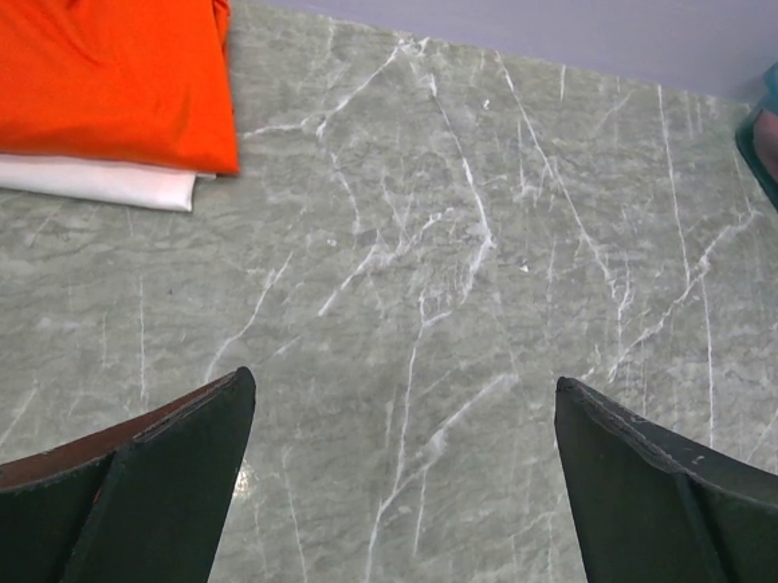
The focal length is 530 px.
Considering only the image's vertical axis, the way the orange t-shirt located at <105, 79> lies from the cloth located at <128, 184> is up.
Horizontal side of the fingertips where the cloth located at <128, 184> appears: left
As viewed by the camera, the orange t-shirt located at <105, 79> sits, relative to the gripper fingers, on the left.
